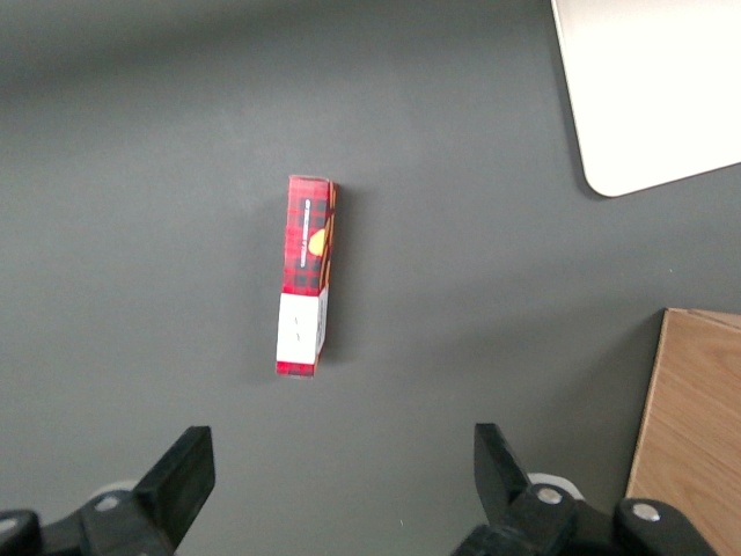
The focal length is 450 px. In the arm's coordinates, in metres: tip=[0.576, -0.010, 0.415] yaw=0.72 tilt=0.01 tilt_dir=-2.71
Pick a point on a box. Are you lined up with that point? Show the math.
Box: pixel (306, 275)
Going straight down, the gripper lands at: (366, 273)
Gap right in the image ~ -0.060 m
Gap up in the image ~ 0.012 m
Image right, in the arm's axes = (cos(yaw), sin(yaw)) = (cos(0.72), sin(0.72)) = (0.752, 0.659)
Image up, in the arm's axes = (-sin(yaw), cos(yaw)) = (-0.659, 0.752)
Move = gap right * image right + gap up * image up = -0.060 * (0.752, 0.659) + 0.012 * (-0.659, 0.752) = (-0.053, -0.031) m
Target = tip + move = (0.576, -0.010) + (-0.053, -0.031) = (0.523, -0.041) m
Distance to move = sqrt((-0.053)**2 + (-0.031)**2) = 0.061 m
Lined up (within 0.02 m)? 0.061 >= 0.02, so no
